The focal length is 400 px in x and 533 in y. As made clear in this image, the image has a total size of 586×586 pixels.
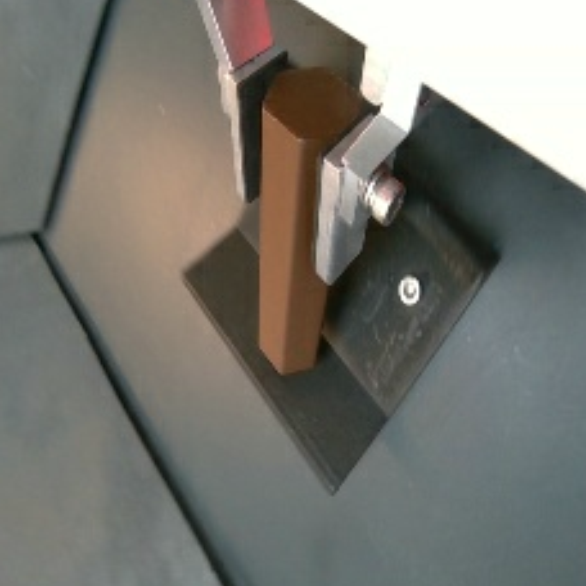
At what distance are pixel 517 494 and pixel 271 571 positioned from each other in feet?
0.496

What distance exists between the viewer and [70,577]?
260 mm

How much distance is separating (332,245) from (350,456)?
0.094 metres

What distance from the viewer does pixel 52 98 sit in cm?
30.5

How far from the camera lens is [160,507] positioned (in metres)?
0.278

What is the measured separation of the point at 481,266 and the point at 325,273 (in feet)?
0.165

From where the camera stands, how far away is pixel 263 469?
252 millimetres

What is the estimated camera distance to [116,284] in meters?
0.309

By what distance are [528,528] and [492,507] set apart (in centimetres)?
1.5

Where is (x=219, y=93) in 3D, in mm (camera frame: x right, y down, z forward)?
(-46, -93, 247)

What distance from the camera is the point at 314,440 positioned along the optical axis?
0.194 metres

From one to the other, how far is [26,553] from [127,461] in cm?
7.6

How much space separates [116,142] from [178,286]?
0.328 feet

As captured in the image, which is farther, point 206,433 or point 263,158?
point 206,433

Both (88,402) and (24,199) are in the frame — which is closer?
(88,402)

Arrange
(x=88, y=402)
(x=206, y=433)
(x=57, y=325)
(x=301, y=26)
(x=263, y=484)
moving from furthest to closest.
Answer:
(x=57, y=325), (x=88, y=402), (x=206, y=433), (x=263, y=484), (x=301, y=26)

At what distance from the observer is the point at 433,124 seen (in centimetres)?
18.9

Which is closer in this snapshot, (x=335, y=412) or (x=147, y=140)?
(x=335, y=412)

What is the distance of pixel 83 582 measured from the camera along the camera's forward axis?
10.22 inches

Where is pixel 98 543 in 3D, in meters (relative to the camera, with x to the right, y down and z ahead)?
(-0.133, 0.129, 0.268)

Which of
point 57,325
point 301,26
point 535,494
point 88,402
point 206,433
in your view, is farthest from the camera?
point 57,325

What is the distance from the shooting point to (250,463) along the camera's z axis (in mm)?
257

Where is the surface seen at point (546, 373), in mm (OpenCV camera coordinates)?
(108, 26, 174)
